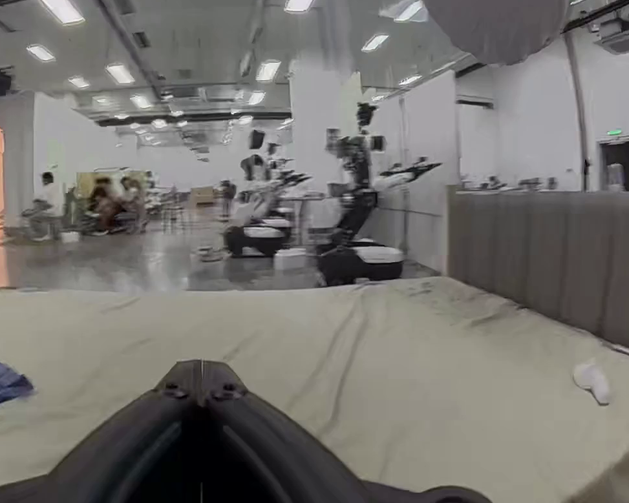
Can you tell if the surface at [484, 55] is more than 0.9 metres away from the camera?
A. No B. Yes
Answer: B
